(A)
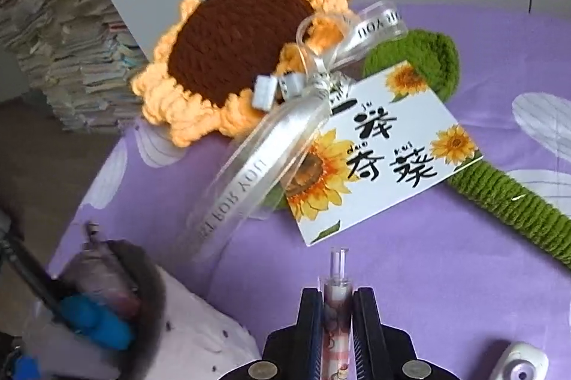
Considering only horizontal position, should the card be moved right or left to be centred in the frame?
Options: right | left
left

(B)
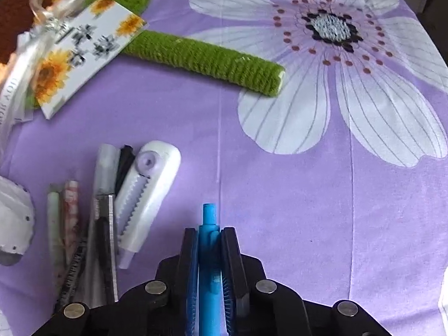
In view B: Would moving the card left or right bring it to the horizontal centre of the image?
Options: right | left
right

